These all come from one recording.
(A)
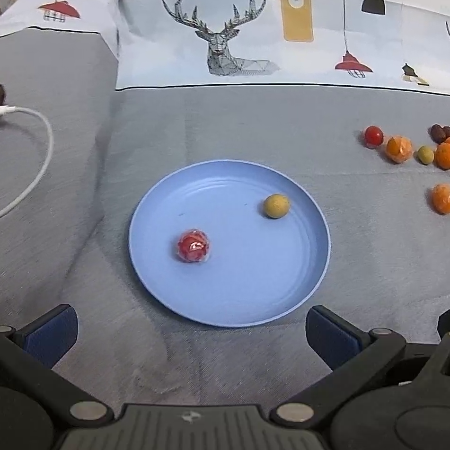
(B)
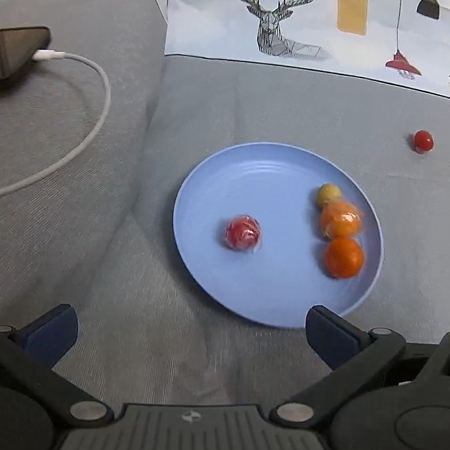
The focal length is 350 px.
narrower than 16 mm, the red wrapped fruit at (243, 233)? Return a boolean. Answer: false
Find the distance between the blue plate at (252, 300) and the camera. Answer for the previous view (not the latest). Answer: 322 mm
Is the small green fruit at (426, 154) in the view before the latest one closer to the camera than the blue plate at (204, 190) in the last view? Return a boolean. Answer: false
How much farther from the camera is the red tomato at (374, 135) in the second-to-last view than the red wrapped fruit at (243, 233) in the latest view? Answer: 141 mm
